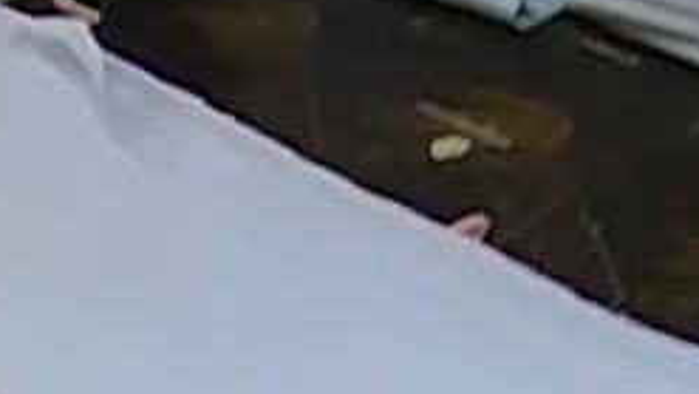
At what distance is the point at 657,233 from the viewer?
0.743 metres

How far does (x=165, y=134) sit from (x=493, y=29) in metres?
0.196

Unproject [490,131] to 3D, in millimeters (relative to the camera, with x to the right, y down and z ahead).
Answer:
(70, -32, 810)

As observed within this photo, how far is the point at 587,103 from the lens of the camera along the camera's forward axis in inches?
33.94

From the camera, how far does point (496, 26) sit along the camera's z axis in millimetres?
917

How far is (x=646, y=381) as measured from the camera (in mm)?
640

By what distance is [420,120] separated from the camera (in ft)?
2.687

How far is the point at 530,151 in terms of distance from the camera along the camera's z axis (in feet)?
2.618

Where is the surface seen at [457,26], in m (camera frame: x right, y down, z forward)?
(0.062, -0.097, 0.938)

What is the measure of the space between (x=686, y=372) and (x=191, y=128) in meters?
0.318

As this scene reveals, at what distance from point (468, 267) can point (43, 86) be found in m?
0.291

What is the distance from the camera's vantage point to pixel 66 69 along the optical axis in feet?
2.917

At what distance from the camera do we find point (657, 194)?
773mm

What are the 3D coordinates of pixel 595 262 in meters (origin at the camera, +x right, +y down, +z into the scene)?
(0.104, 0.027, 0.697)

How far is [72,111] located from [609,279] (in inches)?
13.29

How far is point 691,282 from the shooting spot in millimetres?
698
